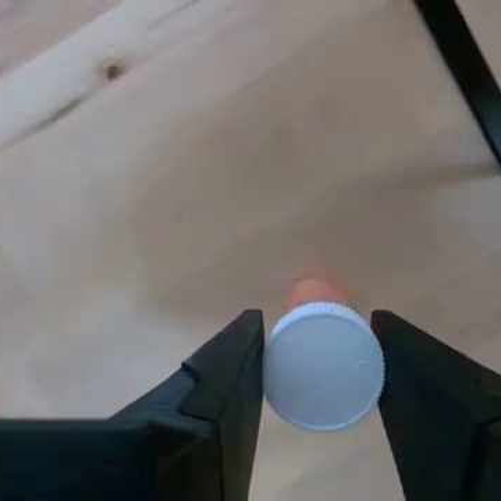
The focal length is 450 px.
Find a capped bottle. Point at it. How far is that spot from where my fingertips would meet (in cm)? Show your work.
Where the fingertips would meet: pixel (326, 333), depth ≈ 11.0 cm
Capped bottle: pixel (322, 365), depth ≈ 9.2 cm
Forward = object depth − fingertip depth = 9.2 − 11.0 = -1.8 cm
Right of the fingertips ≈ -0.2 cm
Down from the fingertips ≈ 0.3 cm
Distance = √(forward² + right² + down²) = √((-1.8)² + (-0.2)² + 0.3²) = 1.8 cm
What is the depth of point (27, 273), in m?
0.156
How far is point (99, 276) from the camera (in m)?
0.156
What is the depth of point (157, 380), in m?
0.161
